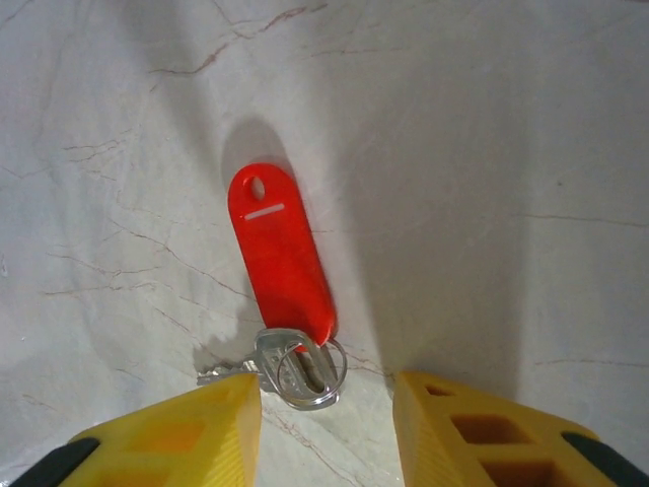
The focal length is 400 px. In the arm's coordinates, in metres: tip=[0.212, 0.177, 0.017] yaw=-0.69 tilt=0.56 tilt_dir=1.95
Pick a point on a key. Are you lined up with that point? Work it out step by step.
Key: pixel (292, 293)
Going straight down, the gripper lands at: (343, 377)
Error right in the picture ≈ -0.013 m
Error up in the picture ≈ 0.022 m
Picture right, in the arm's axes = (cos(yaw), sin(yaw)) = (cos(-0.69), sin(-0.69)) = (0.771, -0.637)
Picture up, in the arm's axes = (-sin(yaw), cos(yaw)) = (0.637, 0.771)
Move = error right × picture right + error up × picture up = -0.013 × (0.771, -0.637) + 0.022 × (0.637, 0.771) = (0.004, 0.025) m
Target = tip + move = (0.212, 0.177) + (0.004, 0.025) = (0.216, 0.202) m
Length of the move = √(0.004² + 0.025²) = 0.025 m
Lined up (within 0.02 m)? 0.025 ≥ 0.02, so no
